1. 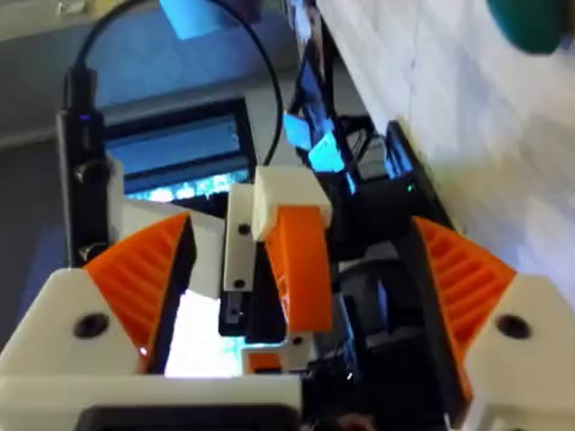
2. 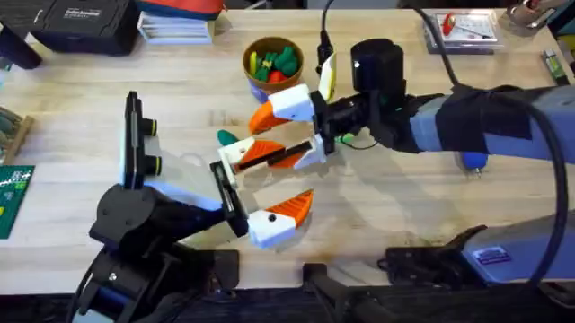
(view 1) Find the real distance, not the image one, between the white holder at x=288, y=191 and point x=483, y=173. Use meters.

0.176

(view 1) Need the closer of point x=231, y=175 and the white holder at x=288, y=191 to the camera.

white holder at x=288, y=191

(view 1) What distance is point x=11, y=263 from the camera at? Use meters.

3.353

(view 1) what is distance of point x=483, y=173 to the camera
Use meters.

0.323

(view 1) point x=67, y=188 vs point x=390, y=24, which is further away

point x=390, y=24

